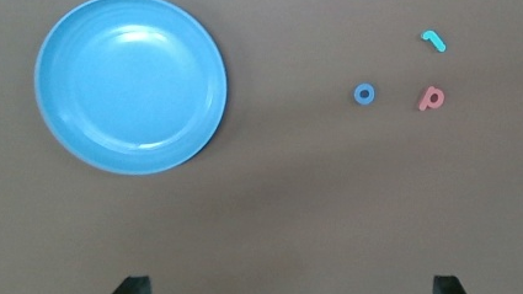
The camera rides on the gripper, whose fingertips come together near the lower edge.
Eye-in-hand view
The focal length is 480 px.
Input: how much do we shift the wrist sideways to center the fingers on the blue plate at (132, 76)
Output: Best guess: 20.3 centimeters left.
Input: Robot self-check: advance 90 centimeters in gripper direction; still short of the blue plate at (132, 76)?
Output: no
